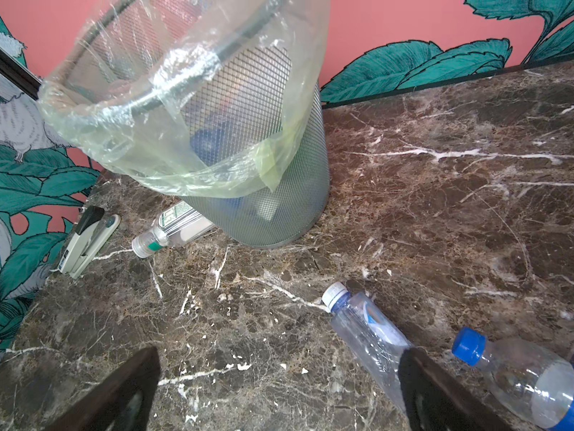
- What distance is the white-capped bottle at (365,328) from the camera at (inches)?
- About 10.2 inches.
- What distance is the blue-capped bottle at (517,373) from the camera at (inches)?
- About 8.3 inches.
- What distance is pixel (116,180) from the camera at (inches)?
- About 25.1 inches.
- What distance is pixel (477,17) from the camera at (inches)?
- About 15.7 inches.
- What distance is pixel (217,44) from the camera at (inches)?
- About 5.5 inches.
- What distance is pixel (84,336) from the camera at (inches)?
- About 16.9 inches.
